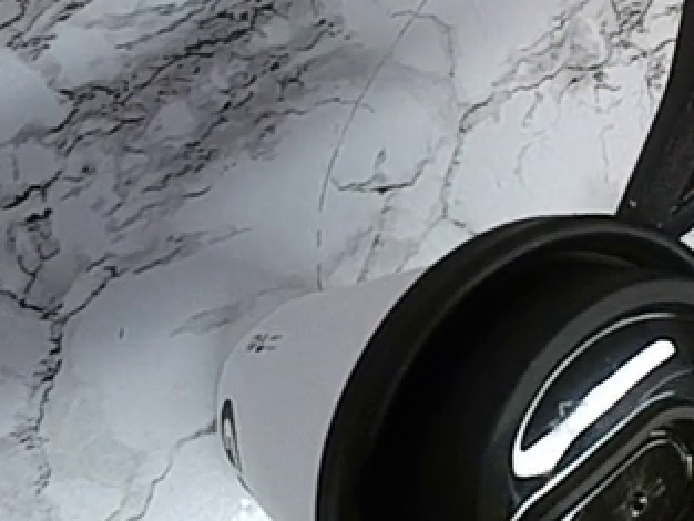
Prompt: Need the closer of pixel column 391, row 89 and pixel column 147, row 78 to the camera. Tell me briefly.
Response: Pixel column 147, row 78, by the look of it.

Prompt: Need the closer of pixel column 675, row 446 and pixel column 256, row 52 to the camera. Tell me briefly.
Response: Pixel column 675, row 446, by the look of it.

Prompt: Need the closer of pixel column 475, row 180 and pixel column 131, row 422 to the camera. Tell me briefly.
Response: Pixel column 131, row 422, by the look of it.

